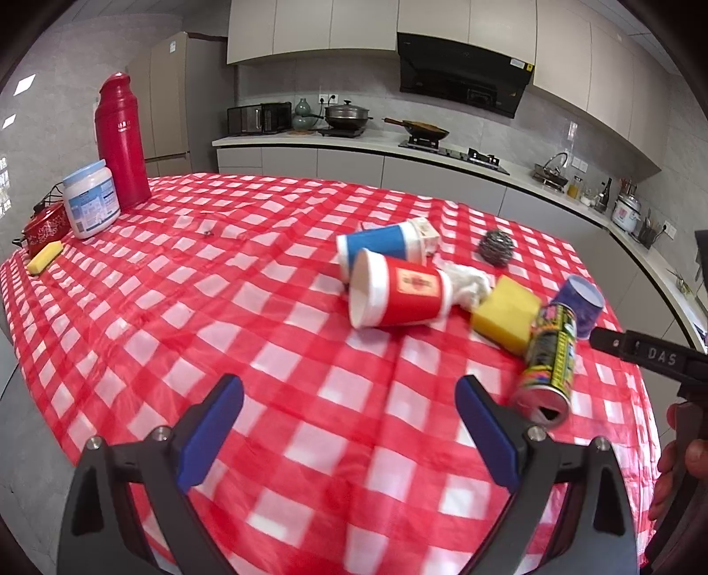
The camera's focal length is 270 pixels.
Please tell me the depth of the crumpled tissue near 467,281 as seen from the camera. 25.2 cm from the camera.
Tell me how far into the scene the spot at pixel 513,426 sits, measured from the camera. 7.0 cm.
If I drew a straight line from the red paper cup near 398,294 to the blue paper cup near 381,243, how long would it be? Straight line: 6.9 cm.
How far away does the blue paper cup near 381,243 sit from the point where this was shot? 25.7 cm or so.
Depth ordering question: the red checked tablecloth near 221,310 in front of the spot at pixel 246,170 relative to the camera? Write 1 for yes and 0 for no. 1
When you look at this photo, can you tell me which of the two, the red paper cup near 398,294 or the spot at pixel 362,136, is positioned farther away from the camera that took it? The spot at pixel 362,136, by depth.
